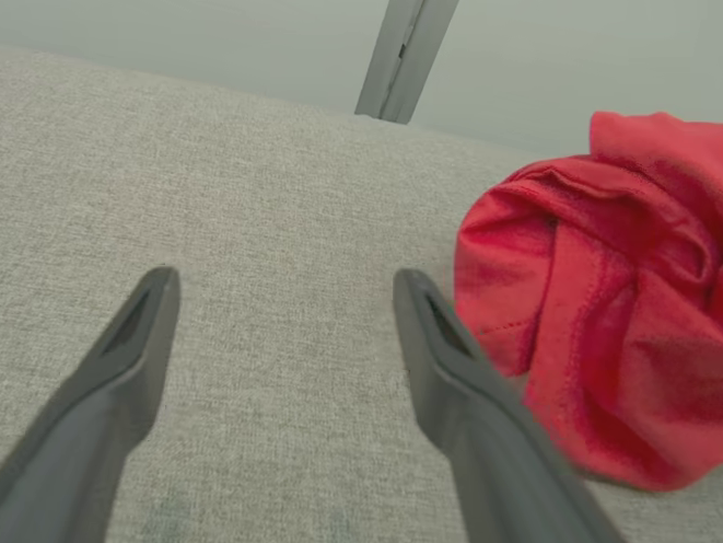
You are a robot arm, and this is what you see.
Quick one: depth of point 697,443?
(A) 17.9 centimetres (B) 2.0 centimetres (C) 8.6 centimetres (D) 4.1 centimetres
A
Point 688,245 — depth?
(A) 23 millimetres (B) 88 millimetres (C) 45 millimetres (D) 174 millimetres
D
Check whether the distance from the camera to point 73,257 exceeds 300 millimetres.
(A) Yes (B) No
B
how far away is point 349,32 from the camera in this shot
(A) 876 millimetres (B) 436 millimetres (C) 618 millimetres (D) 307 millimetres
C
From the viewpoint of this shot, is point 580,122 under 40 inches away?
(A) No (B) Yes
B
